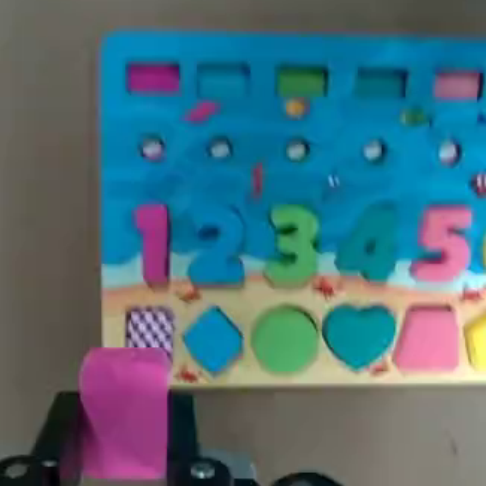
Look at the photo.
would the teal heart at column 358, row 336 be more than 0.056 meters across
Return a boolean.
False
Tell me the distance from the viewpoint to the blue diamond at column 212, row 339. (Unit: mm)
293 millimeters or so.
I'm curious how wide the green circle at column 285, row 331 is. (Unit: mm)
About 34 millimeters, judging by the image.
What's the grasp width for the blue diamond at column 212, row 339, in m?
0.028 meters, roughly.
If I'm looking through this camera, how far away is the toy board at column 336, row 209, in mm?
Somewhere near 283 millimeters.
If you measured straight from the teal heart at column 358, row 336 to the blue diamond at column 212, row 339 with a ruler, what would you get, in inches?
approx 3.0 inches
